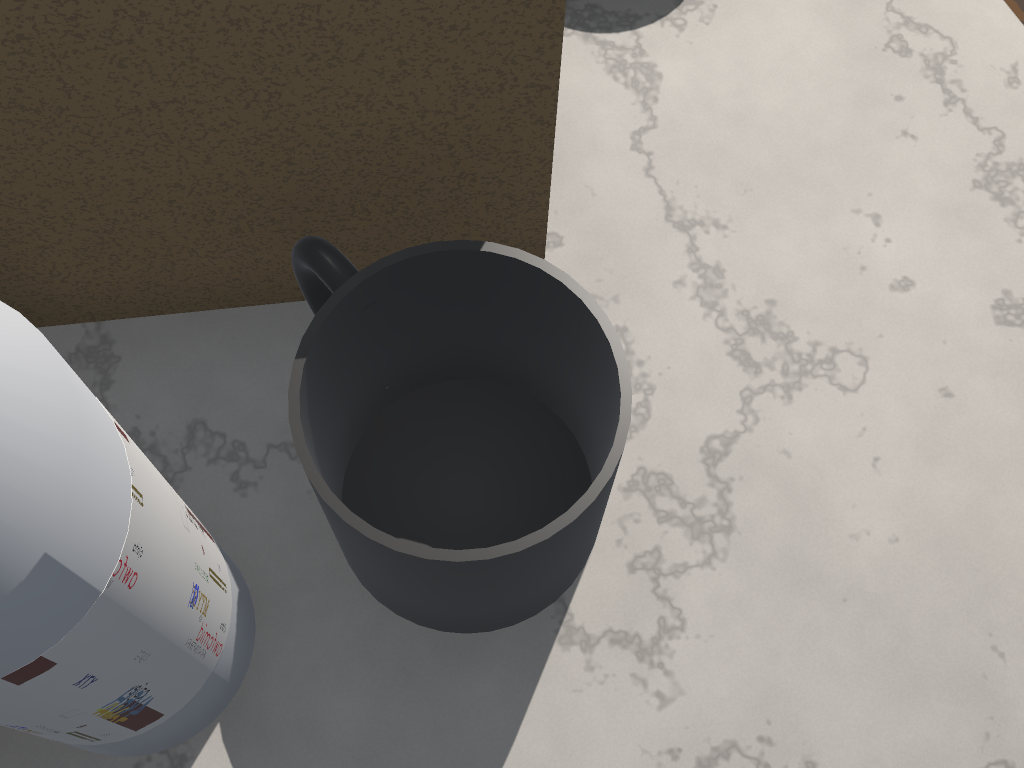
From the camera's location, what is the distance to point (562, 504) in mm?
420

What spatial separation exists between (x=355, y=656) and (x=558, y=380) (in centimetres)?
11.1

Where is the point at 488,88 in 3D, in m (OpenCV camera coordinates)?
(-0.006, -0.081, 0.342)

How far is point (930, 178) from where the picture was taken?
473mm

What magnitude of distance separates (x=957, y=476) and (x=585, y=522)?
0.164 meters

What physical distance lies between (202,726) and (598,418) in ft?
0.518

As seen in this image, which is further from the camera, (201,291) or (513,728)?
(201,291)

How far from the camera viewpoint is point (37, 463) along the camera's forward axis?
0.734ft

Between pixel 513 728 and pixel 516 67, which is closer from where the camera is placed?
pixel 516 67

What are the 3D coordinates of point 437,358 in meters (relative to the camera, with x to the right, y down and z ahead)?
(-0.025, -0.008, 0.415)

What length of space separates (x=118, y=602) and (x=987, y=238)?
0.341 metres

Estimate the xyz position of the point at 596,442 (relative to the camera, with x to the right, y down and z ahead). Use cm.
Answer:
(2.7, 1.9, 39.6)

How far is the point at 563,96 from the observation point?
484 millimetres

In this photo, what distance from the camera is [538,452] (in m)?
0.427

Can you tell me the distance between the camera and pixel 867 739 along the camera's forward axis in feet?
1.305

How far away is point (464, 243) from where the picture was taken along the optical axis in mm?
346

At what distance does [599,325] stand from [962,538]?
16.8cm

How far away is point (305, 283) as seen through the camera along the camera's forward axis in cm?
39.2

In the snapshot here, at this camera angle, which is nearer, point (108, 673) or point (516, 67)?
point (108, 673)

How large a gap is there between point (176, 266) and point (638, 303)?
162mm

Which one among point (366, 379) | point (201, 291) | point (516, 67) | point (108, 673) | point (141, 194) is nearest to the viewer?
point (108, 673)

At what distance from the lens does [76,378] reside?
0.821 ft

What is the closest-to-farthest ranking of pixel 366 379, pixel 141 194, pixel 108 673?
pixel 108 673 → pixel 141 194 → pixel 366 379
